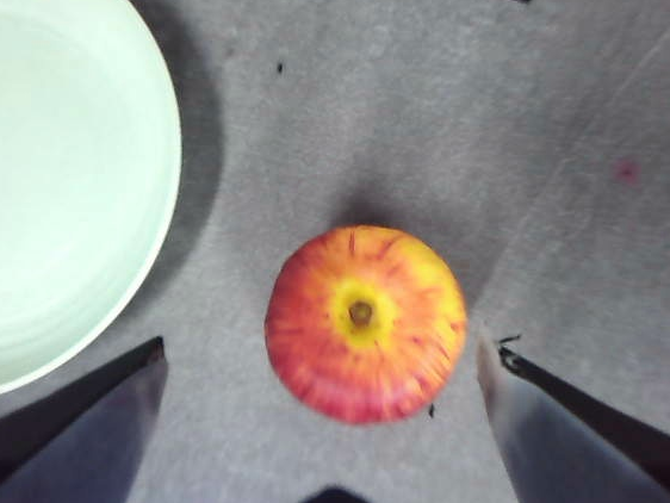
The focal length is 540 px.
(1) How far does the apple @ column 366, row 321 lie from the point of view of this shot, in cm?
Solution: 17 centimetres
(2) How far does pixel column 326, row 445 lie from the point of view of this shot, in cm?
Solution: 23 centimetres
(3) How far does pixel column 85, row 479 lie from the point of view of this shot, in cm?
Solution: 9 centimetres
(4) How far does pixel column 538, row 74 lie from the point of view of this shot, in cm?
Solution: 24 centimetres
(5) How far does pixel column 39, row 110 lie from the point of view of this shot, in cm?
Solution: 24 centimetres
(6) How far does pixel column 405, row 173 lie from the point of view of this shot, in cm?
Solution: 24 centimetres
